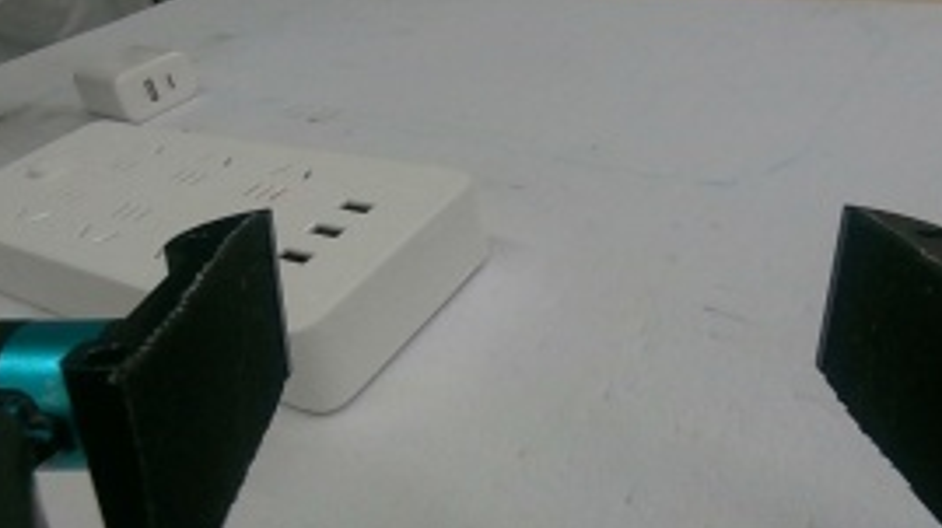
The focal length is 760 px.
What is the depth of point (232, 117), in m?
0.41
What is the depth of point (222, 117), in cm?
40.8
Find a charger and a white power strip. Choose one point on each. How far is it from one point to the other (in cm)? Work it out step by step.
Charger: at (141, 78), depth ≈ 41.9 cm
White power strip: at (57, 229), depth ≈ 26.0 cm
Gap across the image ≈ 10.8 cm
Depth gap = 41.9 - 26.0 = 15.9 cm
Total distance = sqrt(gap across the image^2 + depth gap^2) = sqrt(10.8^2 + 15.9^2) = 19.2 cm
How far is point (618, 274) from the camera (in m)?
0.23
